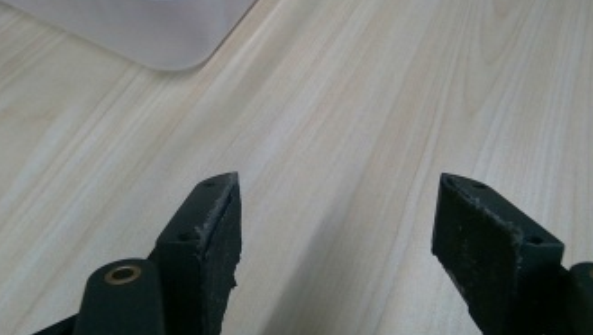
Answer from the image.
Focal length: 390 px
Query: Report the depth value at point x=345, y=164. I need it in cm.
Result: Around 17.4 centimeters
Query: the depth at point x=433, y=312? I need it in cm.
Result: Around 14.6 centimeters
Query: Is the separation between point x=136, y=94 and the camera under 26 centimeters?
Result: Yes
